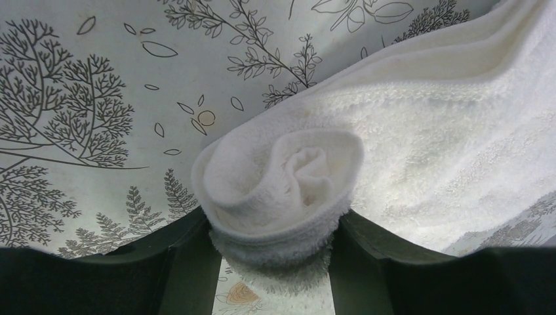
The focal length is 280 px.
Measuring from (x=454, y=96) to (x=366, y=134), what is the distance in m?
0.044

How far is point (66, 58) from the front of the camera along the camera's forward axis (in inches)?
3.46

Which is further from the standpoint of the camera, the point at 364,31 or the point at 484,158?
the point at 484,158

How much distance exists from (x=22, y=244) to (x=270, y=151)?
11.6 cm

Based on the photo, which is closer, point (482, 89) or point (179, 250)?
point (179, 250)

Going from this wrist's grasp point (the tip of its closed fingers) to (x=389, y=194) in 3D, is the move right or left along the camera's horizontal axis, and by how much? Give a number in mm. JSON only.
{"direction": "right", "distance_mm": 66}

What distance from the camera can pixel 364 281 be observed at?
2.97 inches

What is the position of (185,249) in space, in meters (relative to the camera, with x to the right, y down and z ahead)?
(-0.027, 0.026, 0.082)

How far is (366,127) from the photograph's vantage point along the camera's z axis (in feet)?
0.425

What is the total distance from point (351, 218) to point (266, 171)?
0.037 m

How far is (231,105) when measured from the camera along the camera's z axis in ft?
0.392

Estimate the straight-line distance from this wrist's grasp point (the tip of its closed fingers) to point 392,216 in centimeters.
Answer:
8.0

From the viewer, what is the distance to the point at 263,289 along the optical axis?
12.8 centimetres

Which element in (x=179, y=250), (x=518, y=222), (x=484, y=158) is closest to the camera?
(x=179, y=250)

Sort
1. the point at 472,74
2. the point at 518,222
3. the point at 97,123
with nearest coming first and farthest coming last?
the point at 97,123, the point at 472,74, the point at 518,222

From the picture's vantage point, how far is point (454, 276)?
0.140 ft

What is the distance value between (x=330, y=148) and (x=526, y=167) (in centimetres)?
18.0

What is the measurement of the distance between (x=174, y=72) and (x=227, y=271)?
14.3 cm

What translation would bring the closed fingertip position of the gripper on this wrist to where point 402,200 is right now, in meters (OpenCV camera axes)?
(0.076, 0.005, 0.019)

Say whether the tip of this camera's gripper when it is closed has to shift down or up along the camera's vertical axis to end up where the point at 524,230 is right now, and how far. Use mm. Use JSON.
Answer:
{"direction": "down", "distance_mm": 91}

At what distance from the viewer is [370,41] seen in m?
0.126

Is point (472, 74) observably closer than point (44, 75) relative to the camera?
No

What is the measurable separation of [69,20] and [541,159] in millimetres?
288

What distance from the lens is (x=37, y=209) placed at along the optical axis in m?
0.115

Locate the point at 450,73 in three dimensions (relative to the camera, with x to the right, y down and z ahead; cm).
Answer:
(7.9, -4.0, 12.8)

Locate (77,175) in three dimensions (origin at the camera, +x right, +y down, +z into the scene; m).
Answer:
(-0.081, 0.006, 0.112)

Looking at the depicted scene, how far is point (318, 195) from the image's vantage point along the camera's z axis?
0.113 m
